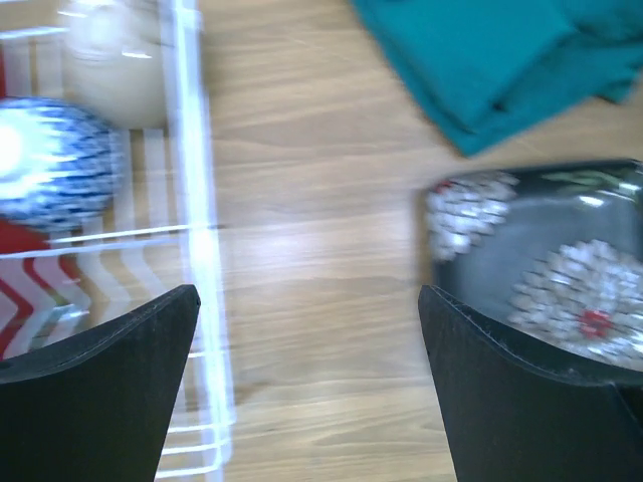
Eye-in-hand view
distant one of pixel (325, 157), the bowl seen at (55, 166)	Pixel (325, 157).
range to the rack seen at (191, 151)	362 mm.
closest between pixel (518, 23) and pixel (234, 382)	Pixel (518, 23).
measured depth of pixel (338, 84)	362 mm.
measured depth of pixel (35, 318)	317 mm.
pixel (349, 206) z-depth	359 mm.
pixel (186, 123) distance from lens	347 mm.
